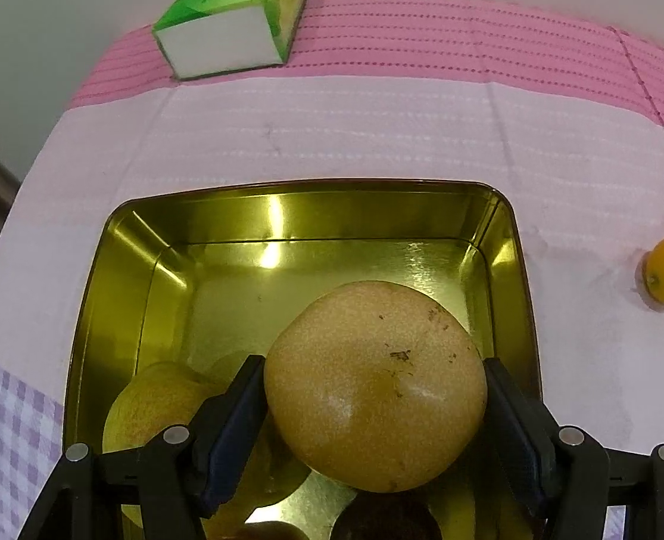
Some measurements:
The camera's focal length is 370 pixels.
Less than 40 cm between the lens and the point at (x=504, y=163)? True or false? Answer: True
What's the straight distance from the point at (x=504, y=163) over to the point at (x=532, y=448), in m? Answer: 0.161 m
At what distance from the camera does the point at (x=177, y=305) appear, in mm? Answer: 175 mm
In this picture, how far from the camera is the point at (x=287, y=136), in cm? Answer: 20.9 cm
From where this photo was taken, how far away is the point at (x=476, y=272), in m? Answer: 0.156 m
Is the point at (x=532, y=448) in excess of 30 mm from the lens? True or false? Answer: True
